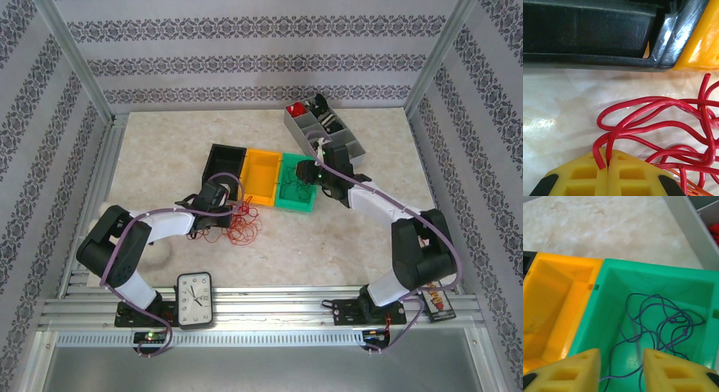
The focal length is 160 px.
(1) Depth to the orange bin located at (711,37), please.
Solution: 67 mm
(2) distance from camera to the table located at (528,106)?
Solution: 85 mm
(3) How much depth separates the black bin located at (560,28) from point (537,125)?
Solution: 30 mm
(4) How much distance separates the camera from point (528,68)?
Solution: 87 mm
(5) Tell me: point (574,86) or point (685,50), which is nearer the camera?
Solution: point (685,50)
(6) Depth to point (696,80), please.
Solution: 117 mm
